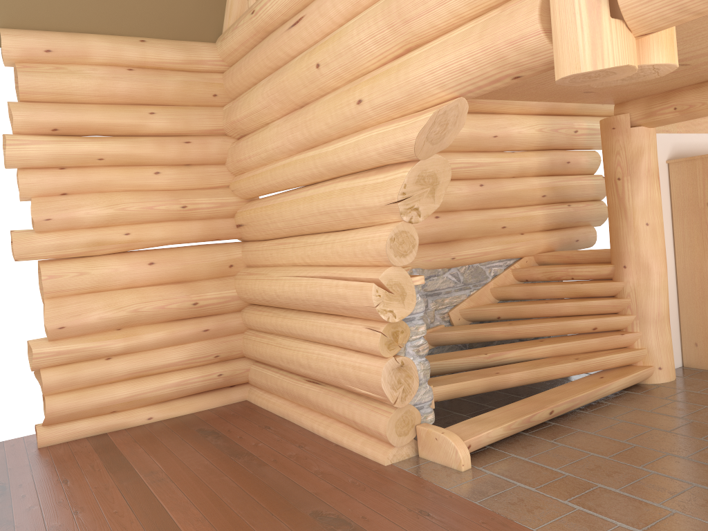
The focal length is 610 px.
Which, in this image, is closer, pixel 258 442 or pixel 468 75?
pixel 468 75

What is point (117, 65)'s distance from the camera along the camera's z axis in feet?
22.5

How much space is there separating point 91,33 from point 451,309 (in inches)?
199

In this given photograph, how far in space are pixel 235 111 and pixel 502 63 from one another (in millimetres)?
4127

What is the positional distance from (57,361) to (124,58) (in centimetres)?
341

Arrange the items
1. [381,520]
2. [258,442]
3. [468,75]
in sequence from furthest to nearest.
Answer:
1. [258,442]
2. [381,520]
3. [468,75]

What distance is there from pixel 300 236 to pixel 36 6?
3606mm

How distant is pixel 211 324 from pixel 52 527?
319 centimetres

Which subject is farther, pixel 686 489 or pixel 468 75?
pixel 686 489

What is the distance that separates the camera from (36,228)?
6.44 metres

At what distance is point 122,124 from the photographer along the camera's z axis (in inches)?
268

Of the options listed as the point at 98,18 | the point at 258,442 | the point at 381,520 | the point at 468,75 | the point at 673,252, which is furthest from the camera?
the point at 673,252

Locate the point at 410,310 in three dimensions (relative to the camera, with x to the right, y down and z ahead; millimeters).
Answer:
(468, 371, 5094)

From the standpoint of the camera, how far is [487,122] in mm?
7208

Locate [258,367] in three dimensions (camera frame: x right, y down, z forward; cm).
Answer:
(-117, 125, 751)

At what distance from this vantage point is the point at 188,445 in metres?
6.07

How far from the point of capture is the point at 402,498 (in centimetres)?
439

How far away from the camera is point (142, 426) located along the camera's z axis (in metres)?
6.89

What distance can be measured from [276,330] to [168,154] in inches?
94.1

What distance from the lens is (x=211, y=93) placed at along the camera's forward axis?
735 centimetres

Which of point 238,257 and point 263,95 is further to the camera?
point 238,257

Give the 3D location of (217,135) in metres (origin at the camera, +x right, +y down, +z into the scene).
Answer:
(-1.66, -1.58, 7.45)

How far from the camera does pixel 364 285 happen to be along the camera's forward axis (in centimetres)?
502
